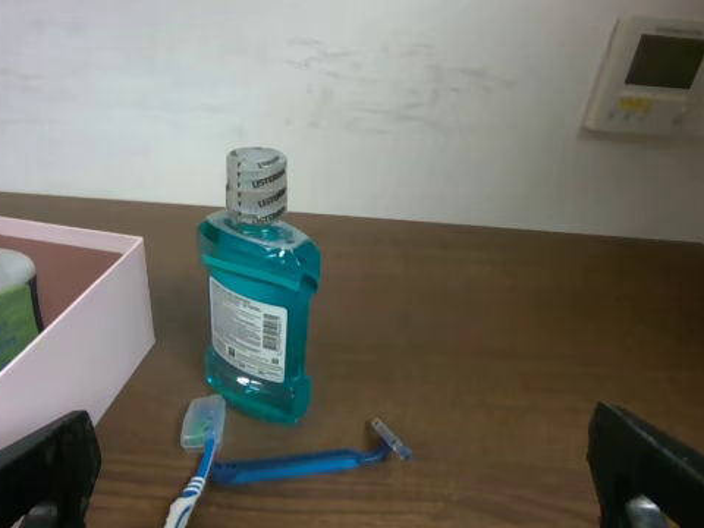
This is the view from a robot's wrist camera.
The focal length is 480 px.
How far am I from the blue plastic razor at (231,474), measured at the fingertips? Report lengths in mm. That's about 201 millimetres.
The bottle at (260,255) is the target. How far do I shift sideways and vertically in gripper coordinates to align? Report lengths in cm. It's 3.6 centimetres left and 3.0 centimetres down.
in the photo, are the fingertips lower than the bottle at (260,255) Yes.
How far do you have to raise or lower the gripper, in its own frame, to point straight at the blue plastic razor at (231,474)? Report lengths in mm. Shift 150 millimetres down.
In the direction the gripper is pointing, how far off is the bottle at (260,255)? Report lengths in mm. 158 millimetres more.
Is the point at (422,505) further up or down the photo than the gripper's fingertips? In the photo, the point at (422,505) appears further down.
